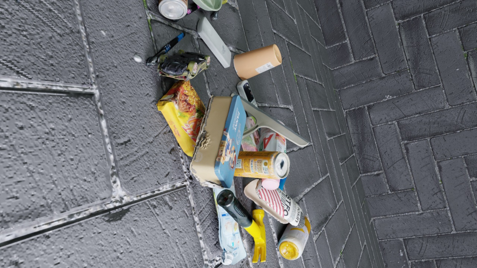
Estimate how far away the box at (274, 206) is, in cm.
82.8
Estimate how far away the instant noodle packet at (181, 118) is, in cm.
66.4
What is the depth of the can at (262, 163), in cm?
74.6
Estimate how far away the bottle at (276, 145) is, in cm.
96.3
